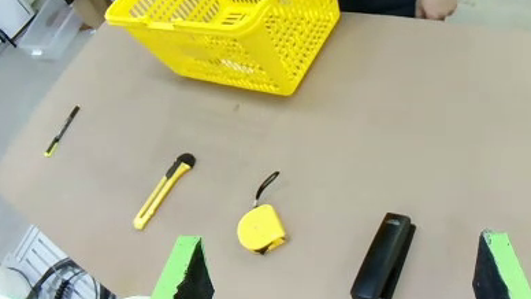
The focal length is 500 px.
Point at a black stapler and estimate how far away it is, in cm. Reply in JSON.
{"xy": [374, 285], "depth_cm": 50.3}
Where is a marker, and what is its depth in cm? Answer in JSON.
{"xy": [52, 148], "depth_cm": 92.4}
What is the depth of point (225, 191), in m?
0.707
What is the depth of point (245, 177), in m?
0.710
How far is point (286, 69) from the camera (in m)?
0.735
